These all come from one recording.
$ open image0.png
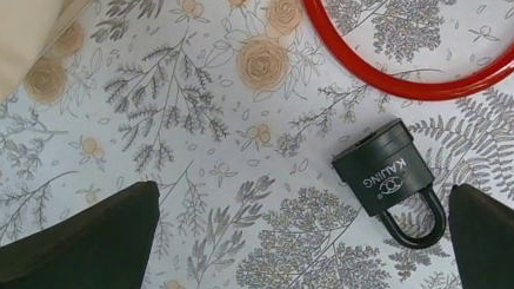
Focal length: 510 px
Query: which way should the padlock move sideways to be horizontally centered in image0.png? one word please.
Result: left
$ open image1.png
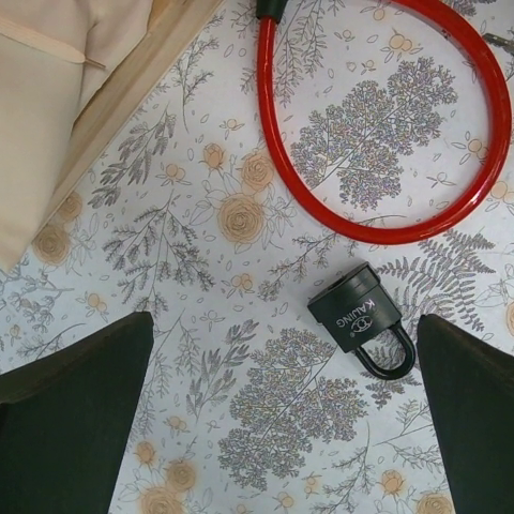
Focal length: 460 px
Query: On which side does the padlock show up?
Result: right
